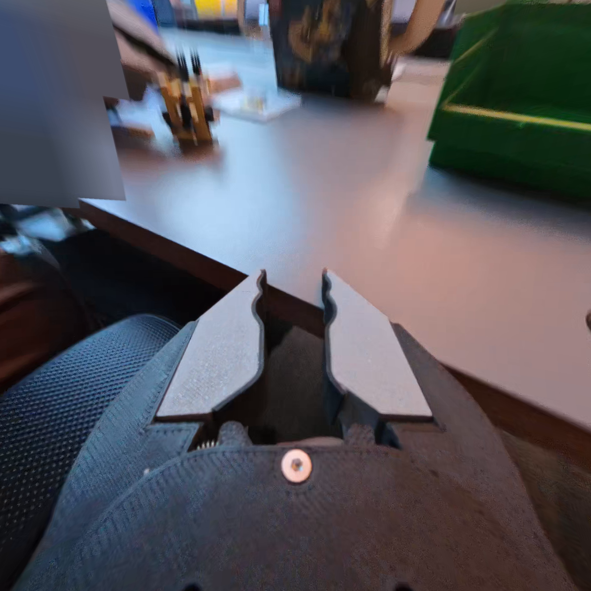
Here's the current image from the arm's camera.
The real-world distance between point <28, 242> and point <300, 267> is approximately 318 millimetres.
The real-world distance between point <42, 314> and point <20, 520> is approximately 193 millimetres.
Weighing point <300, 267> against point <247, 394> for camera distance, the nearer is point <247, 394>.
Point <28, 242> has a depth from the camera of 272 millimetres.
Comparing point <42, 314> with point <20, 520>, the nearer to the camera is point <20, 520>.
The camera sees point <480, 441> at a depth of 58 millimetres.
